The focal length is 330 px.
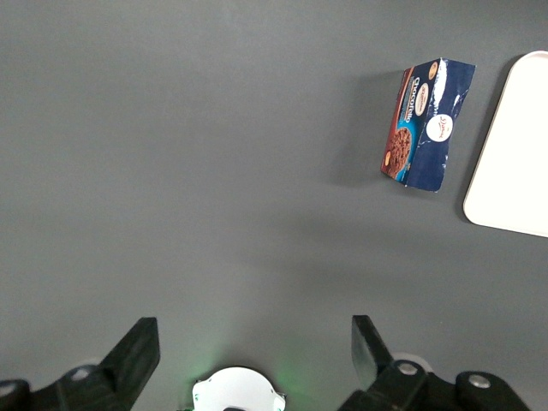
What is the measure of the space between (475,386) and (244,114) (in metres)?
0.48

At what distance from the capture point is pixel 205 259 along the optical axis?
60.1cm

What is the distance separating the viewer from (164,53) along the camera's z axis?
49.0 cm

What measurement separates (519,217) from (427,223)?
144mm

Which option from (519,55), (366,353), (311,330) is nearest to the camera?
(366,353)

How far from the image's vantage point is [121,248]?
0.60 metres

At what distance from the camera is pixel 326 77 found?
494mm

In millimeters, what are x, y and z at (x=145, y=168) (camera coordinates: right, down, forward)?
(-216, -69, 549)

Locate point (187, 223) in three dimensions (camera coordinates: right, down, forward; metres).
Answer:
(-0.154, 0.023, 0.580)

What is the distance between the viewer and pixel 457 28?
0.46m

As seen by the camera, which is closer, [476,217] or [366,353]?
[366,353]

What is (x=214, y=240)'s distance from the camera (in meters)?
0.59

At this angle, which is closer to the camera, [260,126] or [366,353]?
[366,353]

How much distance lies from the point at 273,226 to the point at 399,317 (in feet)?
0.96

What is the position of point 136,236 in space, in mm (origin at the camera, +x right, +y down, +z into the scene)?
(-250, 48, 592)

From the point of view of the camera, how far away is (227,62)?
49.2 cm

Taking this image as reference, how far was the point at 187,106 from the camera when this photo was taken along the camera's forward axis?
514 mm

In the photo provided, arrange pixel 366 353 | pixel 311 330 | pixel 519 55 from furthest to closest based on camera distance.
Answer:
pixel 311 330, pixel 519 55, pixel 366 353

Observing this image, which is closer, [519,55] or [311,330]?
[519,55]

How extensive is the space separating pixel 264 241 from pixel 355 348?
0.45m

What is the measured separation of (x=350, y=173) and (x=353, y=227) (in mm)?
94

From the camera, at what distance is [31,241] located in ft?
1.97

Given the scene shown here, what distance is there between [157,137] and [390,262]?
448 mm
